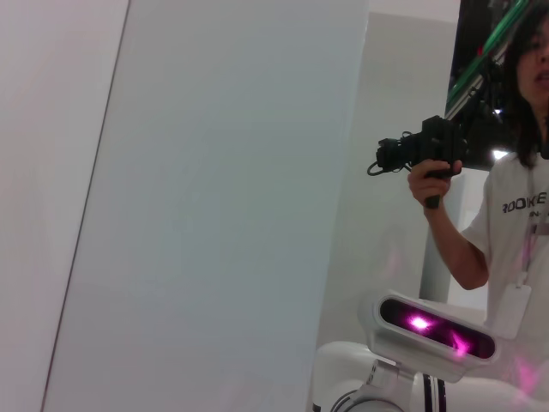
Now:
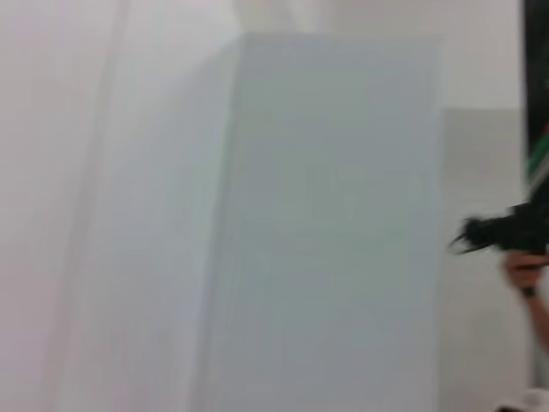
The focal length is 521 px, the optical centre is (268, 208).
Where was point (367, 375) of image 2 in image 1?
[264, 275]
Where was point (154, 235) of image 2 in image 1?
[21, 104]
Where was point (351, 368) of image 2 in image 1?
[248, 267]
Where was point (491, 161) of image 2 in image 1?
[419, 75]
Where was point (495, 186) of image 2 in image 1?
[419, 101]
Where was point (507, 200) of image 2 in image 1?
[428, 116]
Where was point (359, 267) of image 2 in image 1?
[266, 164]
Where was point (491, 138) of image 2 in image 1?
[422, 51]
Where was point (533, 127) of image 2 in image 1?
[464, 52]
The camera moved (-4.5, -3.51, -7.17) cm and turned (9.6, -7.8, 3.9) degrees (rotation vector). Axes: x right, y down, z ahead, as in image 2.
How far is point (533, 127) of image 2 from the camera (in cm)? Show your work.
In image 1: (464, 52)
Lens distortion: small
With the camera's turn undone = (464, 52) rotated by (-9.6, 7.8, -3.9) degrees = (532, 121)
Parallax in y = 121 - 127 = -6 px, too small to triangulate
Depth by eye: about 499.3 cm
